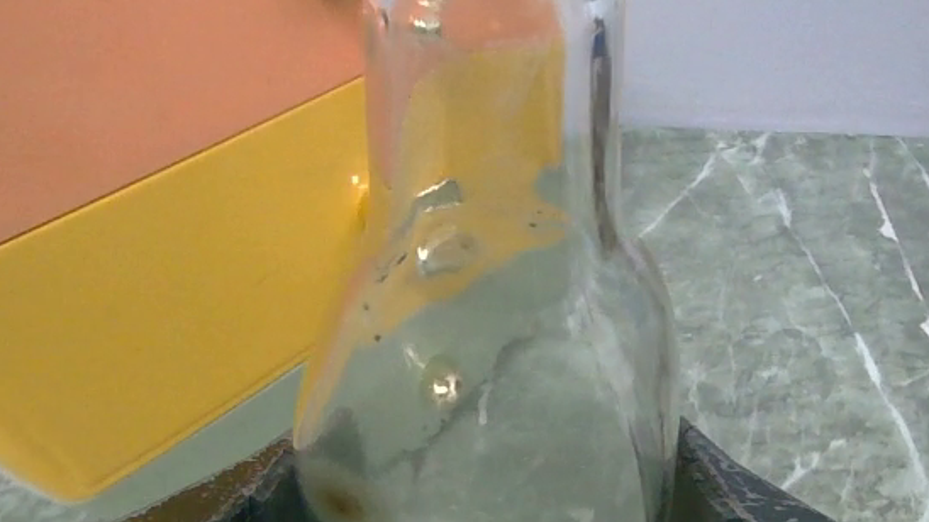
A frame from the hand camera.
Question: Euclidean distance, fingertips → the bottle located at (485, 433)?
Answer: I'd put it at 55 mm.

